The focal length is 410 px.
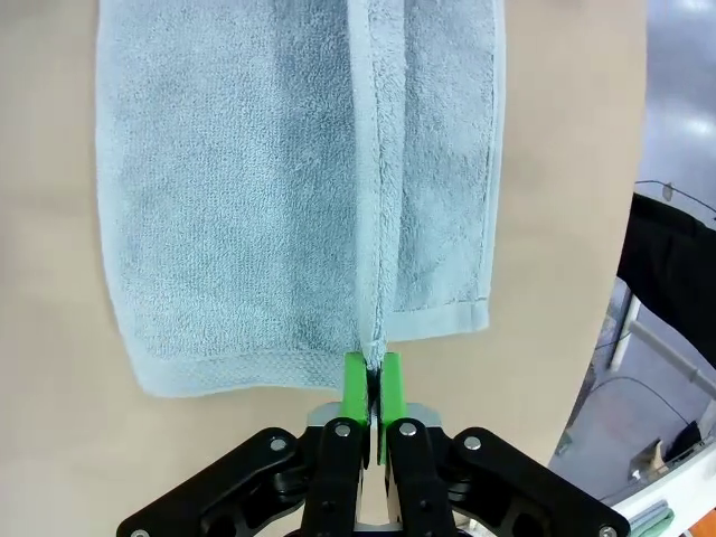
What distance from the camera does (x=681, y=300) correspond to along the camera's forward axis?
0.565m

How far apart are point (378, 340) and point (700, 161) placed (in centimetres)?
199.9

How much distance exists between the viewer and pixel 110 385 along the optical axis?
18.7cm

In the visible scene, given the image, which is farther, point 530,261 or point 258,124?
point 530,261

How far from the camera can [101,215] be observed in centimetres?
15.3

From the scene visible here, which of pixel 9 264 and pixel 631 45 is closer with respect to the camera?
pixel 9 264

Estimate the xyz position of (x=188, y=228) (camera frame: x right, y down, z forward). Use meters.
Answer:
(-0.069, -0.020, 0.153)

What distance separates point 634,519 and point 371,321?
68.9 centimetres

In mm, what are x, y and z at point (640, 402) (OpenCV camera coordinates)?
(1608, 713, 1852)

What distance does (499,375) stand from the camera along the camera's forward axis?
24.1cm

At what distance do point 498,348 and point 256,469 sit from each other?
7.04 inches

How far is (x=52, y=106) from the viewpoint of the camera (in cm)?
13.0

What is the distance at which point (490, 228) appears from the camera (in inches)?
7.77

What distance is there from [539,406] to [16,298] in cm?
33.9

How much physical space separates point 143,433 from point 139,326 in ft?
0.278

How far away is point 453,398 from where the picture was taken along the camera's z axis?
0.786ft

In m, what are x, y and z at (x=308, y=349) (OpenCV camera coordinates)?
(-0.023, 0.032, 0.177)

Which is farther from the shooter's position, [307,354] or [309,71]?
[307,354]

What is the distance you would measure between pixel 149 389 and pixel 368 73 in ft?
0.590

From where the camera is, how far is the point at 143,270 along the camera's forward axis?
157mm

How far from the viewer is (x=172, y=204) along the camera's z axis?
149 mm
